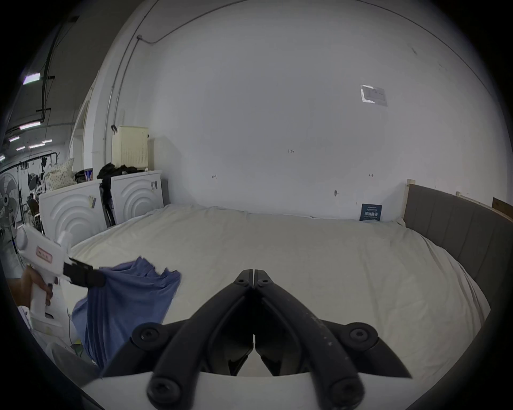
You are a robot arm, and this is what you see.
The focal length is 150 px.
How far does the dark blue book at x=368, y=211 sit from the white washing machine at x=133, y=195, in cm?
192.1 cm

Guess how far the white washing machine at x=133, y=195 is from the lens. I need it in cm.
103.7 cm

